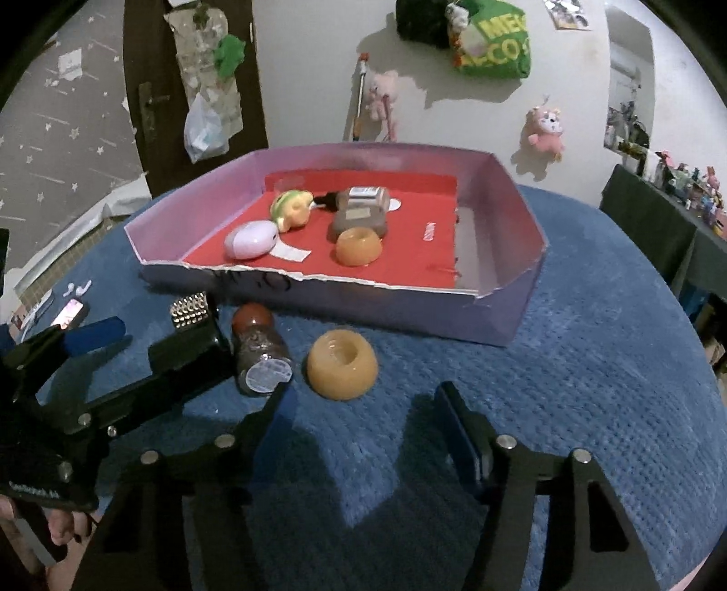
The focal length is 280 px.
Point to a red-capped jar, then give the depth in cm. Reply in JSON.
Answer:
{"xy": [258, 350], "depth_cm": 12.8}

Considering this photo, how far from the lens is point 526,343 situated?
0.15 m

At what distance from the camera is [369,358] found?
0.13m

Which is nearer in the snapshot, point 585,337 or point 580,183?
point 585,337

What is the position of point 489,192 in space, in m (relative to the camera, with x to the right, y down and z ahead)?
(0.132, -0.129, 0.252)

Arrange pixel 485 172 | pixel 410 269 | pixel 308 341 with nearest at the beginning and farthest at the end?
1. pixel 308 341
2. pixel 410 269
3. pixel 485 172

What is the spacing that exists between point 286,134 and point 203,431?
1595 mm

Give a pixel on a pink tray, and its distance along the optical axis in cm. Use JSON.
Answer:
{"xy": [508, 313], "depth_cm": 12.9}

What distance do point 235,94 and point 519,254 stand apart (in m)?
1.45

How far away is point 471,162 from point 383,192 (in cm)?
11.1

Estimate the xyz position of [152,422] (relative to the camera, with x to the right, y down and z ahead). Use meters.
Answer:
(-0.126, 0.064, 0.121)

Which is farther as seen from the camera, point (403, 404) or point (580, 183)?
point (580, 183)

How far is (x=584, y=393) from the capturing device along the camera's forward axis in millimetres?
118

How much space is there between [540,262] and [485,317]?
0.132 feet

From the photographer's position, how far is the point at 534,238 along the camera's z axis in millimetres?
115

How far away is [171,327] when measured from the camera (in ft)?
0.58

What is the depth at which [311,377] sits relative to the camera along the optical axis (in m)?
0.14

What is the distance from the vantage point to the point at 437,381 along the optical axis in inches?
5.41

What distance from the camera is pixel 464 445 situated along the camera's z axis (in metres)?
0.08
